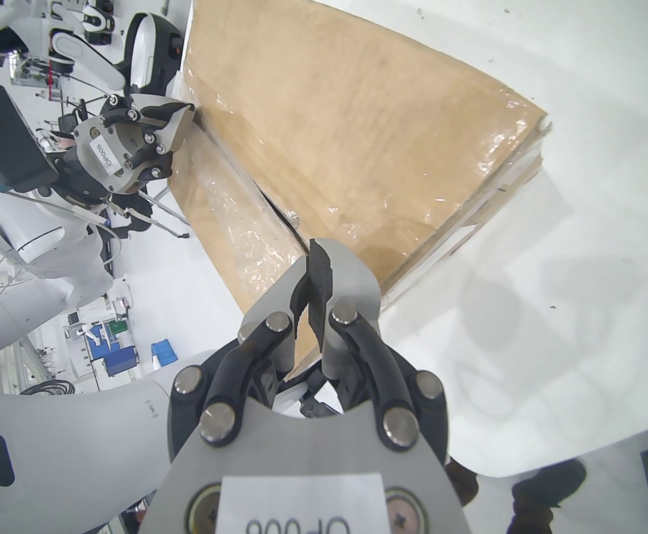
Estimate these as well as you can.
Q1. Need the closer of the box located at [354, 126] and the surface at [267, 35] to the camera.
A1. The box located at [354, 126] is nearer the lens.

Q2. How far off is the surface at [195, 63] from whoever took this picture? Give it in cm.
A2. Approximately 22.4cm.

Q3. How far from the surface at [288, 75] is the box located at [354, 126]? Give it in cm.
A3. 6.2cm

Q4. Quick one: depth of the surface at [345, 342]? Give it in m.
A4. About 0.082m.

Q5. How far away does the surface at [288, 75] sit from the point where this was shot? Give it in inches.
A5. The depth is 5.8in.

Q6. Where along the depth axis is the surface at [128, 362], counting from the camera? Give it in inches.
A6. Around 194.4in.

